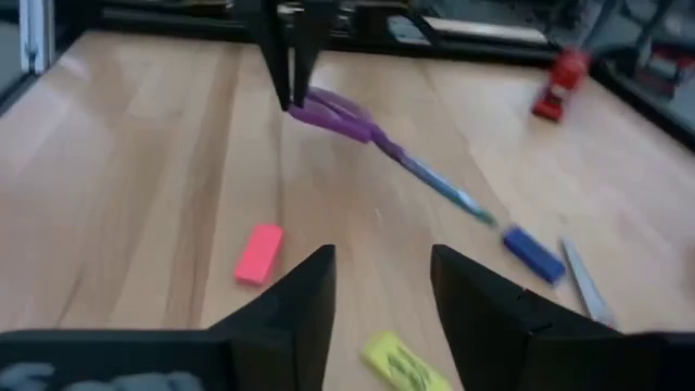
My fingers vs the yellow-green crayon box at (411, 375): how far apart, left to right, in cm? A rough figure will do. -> Right by 2 cm
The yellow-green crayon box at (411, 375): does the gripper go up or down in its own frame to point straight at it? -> Down
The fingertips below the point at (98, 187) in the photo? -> Yes
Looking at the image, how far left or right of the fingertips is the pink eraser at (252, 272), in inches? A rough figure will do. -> Left by 3 in
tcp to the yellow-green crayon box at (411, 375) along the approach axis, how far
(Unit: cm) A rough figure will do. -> 4 cm
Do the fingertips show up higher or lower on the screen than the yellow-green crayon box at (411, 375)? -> Higher
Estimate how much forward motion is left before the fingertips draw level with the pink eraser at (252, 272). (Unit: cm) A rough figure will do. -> 9 cm
